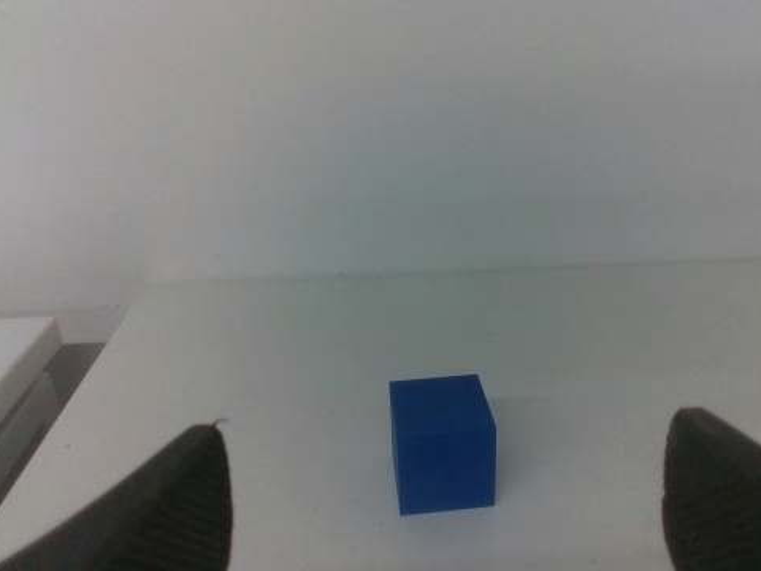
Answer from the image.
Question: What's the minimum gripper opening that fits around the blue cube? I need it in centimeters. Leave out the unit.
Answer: 5

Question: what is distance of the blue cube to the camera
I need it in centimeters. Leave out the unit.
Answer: 35

